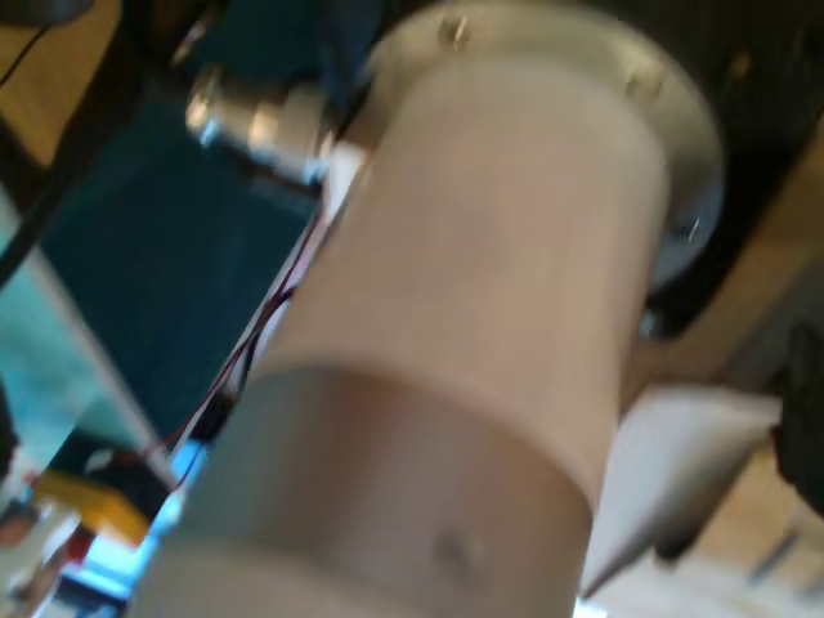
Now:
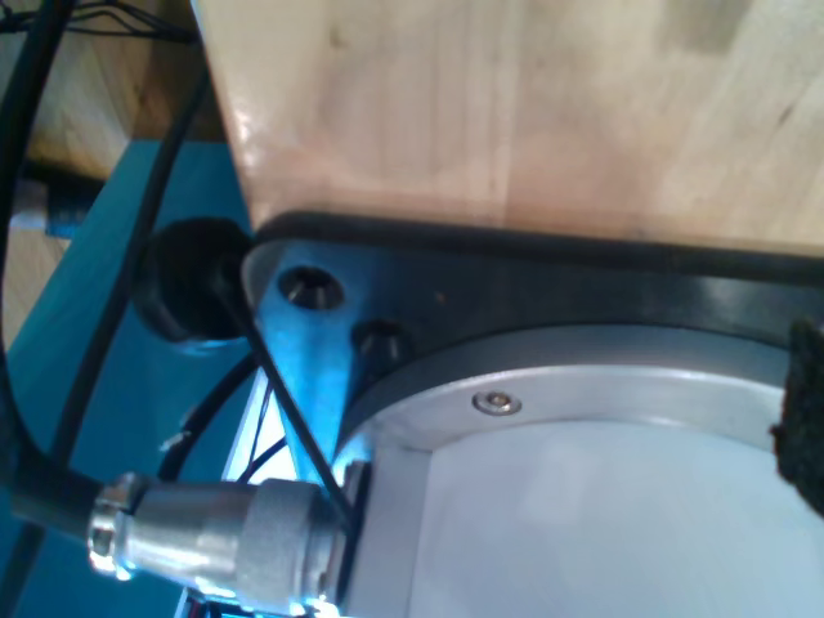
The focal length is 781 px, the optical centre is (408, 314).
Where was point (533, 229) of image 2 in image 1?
out of view
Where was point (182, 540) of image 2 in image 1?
[245, 114]
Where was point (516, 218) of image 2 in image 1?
out of view
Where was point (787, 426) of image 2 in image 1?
moved
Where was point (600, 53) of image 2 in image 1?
out of view
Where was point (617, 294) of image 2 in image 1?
out of view
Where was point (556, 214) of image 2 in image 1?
out of view
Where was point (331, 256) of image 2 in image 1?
out of view
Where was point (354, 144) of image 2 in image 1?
out of view
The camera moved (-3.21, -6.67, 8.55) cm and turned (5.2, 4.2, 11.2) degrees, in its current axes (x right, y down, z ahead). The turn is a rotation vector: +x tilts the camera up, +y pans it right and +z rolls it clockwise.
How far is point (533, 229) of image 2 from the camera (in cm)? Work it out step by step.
Same point in image 1: out of view, so can't triangulate
Depth by eye ≈ 11.9 cm
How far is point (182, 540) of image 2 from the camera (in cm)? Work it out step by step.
Same point in image 1: (245, 114)
Lens distortion: small
Without the rotation = (245, 114) rotated by (-5.2, -4.2, -11.2) degrees = (159, 225)
Disparity in y = 225 - 540 = -315 px
Pixels from centre = 225 - 314 = -89 px
Depth = (focal length × move down - pixels from centre × move ahead) / disparity = (781 × (-6.67) - (-89) × 8.55) / (-315) = (-5209.27 - (-760.95)) / (-315) = -4448.32 / (-315) = 14.1 cm
